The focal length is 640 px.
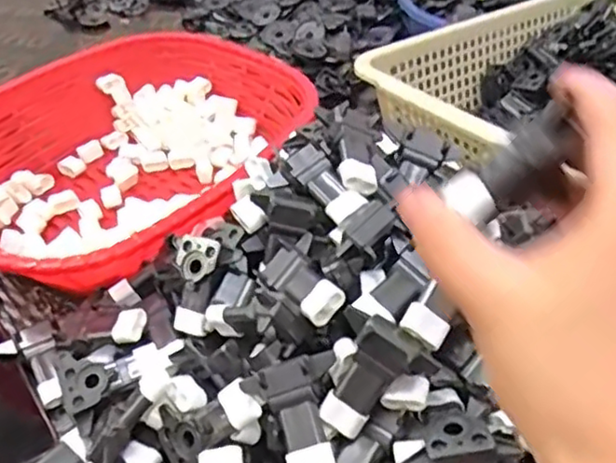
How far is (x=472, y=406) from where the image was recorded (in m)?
0.370

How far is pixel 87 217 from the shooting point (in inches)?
22.90

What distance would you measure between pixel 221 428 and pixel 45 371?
168 millimetres

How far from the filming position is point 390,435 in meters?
0.365

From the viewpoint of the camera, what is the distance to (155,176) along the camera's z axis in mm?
637

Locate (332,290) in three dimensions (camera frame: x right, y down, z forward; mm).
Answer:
(15, 36, 389)

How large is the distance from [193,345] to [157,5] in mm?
687

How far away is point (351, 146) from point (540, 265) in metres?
0.257

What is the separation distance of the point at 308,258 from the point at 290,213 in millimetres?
32

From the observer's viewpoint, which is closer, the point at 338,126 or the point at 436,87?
the point at 338,126

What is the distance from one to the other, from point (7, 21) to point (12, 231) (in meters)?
0.506

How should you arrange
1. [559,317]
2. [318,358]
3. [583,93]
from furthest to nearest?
[318,358] > [583,93] > [559,317]

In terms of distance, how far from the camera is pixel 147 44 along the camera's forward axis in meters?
0.678

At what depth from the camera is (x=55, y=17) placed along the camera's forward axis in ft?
3.027

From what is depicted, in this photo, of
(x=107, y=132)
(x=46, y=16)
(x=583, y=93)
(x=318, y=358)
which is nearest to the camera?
(x=583, y=93)

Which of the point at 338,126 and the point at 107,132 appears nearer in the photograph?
the point at 338,126

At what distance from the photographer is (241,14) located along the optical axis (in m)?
0.910

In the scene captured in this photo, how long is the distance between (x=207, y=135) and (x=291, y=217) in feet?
0.875

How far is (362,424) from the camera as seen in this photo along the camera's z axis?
1.192ft

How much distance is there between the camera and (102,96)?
0.665 m

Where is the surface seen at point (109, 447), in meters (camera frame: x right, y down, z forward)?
(-0.122, 0.132, 0.390)

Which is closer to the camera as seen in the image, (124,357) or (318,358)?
(318,358)

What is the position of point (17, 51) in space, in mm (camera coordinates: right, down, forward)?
(-395, -244, 860)
